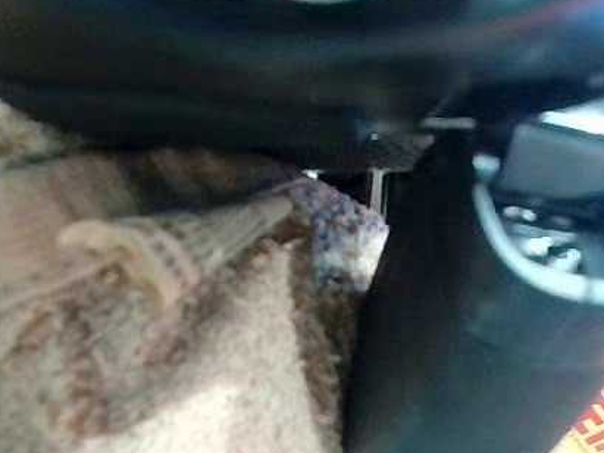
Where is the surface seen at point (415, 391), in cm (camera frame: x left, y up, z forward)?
(-1.5, -2.3, 5.8)

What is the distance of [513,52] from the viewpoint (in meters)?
0.050

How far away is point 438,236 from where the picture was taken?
57 millimetres

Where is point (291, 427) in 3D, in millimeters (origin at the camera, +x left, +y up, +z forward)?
(2, -33, 69)

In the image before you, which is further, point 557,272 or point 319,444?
point 319,444

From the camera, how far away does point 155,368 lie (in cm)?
6.9

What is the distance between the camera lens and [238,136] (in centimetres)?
6.9

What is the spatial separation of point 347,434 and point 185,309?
3.4 cm

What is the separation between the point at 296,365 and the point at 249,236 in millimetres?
23

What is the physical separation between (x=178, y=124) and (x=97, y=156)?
18mm

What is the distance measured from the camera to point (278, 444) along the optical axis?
0.226 ft

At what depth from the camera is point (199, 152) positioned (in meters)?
0.077

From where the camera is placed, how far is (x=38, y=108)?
6.5 cm

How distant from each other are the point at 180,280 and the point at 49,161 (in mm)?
29

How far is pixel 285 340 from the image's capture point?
72 mm

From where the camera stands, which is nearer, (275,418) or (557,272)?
(557,272)

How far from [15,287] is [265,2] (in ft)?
0.181

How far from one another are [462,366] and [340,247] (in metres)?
0.033

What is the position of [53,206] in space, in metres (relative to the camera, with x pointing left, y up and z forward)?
(0.039, 0.003, 0.072)

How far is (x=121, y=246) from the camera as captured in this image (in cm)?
6.8
